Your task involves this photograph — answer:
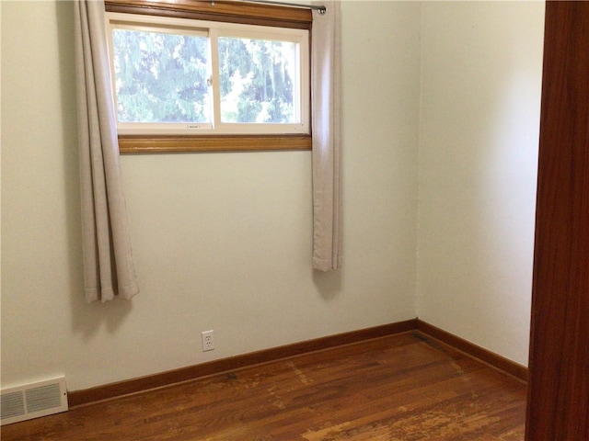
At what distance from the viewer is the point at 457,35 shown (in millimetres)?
2768

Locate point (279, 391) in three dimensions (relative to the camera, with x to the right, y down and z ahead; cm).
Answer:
(-8, 88, 248)

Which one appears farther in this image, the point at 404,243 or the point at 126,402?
the point at 404,243

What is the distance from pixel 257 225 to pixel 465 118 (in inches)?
52.4

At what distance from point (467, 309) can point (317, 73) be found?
1630 millimetres

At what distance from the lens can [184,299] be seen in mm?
2562

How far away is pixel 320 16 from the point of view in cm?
260

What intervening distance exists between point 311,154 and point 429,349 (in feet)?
4.58

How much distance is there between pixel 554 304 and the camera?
2.29 feet

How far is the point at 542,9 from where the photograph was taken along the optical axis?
229 centimetres

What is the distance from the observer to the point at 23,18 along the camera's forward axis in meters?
2.07

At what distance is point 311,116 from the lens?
8.98 feet

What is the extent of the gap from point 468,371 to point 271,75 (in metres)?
1.96

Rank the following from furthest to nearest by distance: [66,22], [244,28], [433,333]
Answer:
[433,333] → [244,28] → [66,22]

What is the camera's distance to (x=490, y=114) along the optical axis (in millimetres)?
2596

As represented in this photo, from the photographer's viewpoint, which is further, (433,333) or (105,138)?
(433,333)

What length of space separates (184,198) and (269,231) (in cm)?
52

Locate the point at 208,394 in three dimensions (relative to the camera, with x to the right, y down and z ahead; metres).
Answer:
(-0.44, 0.89, 2.46)

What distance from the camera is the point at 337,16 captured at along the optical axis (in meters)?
2.64

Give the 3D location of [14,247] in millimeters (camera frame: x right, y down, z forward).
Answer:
(-1249, 121, 2160)

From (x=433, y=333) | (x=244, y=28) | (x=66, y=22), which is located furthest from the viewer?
(x=433, y=333)

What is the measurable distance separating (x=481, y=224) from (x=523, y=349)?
27.3 inches
